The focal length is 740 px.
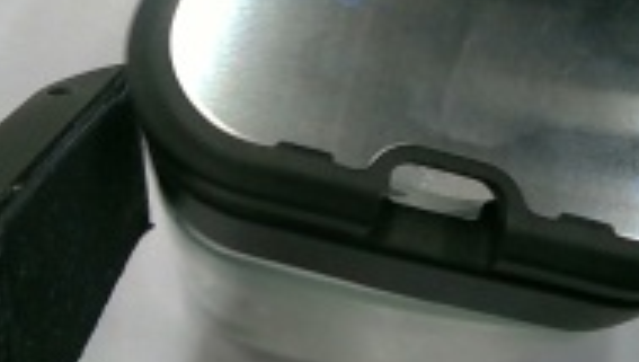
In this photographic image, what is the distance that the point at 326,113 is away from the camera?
0.072 m

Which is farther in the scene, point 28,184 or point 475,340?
point 475,340

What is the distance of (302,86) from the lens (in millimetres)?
73

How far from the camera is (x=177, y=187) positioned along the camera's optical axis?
0.075 meters

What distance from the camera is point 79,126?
0.269ft

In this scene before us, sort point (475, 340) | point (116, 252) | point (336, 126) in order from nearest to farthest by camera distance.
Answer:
point (336, 126) < point (116, 252) < point (475, 340)

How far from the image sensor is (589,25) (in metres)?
0.079

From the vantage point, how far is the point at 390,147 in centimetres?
7.1

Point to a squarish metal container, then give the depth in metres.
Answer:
[444,28], 0.077 metres

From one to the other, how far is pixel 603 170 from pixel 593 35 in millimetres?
15

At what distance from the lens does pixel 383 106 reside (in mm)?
73

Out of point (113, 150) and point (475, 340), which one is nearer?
point (113, 150)

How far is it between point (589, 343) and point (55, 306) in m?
0.124

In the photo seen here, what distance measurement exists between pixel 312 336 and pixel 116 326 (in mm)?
48

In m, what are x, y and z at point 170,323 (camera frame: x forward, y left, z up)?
(0.157, 0.030, -0.029)

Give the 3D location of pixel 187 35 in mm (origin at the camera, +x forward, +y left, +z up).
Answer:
(75, 13, 15)

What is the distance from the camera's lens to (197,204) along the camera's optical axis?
0.246 feet

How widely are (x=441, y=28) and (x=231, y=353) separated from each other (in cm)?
9.9
